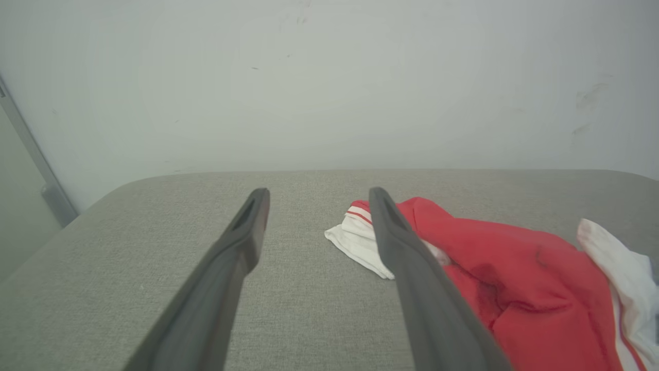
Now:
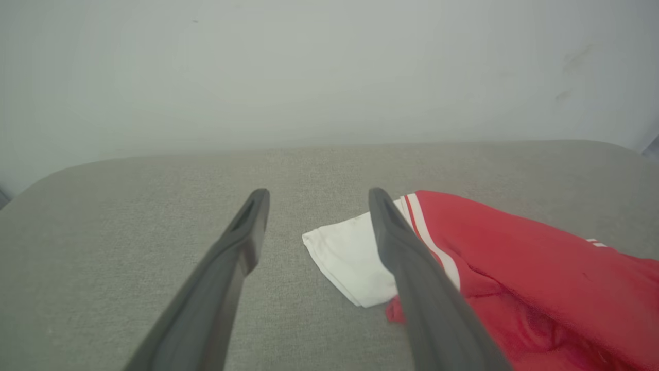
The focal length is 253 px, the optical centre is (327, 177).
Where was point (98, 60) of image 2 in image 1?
[174, 95]
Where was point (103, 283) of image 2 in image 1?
[182, 256]
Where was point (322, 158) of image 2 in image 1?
[354, 177]
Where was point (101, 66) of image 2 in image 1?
[176, 100]
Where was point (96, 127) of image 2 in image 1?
[162, 149]
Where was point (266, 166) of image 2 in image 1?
[307, 181]
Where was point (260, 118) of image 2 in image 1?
[299, 146]
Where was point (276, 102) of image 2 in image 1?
[313, 133]
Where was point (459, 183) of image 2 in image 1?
[476, 198]
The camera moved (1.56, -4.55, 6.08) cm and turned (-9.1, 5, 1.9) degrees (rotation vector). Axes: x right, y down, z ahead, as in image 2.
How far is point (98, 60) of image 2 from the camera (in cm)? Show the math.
Same point in image 1: (174, 95)
Lens distortion: too large to triangulate
Depth by eye: about 44.6 cm
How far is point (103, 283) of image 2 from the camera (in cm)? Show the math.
Same point in image 1: (182, 256)
Lens distortion: too large to triangulate
Depth by eye: about 22.1 cm
